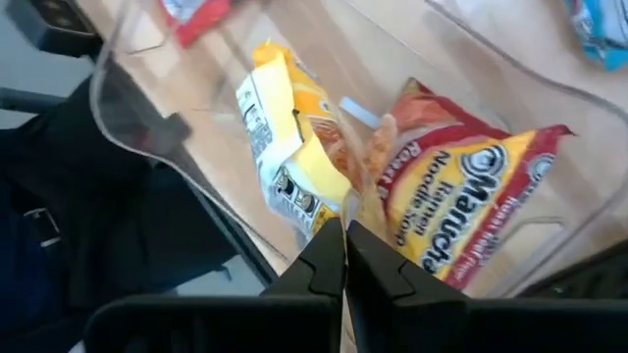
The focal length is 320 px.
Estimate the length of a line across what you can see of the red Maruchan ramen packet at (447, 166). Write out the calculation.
Physical size: about 10.2 cm
Edge pixels: (381, 122), (514, 211)
Size in pixels = sqrt((514 - 381)^2 + (211 - 122)^2) = 160 px
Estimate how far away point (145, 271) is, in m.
0.622
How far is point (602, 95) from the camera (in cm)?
21.5
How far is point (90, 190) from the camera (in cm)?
61.1
